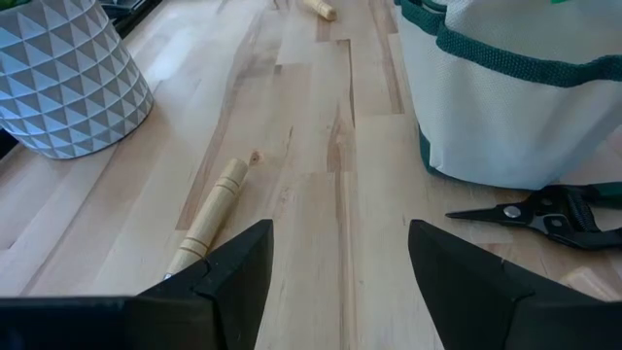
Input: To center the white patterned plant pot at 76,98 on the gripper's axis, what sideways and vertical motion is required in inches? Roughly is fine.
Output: left 8 in, then up 1 in
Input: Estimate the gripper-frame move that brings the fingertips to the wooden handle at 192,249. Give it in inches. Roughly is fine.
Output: left 3 in, then down 2 in, then forward 3 in
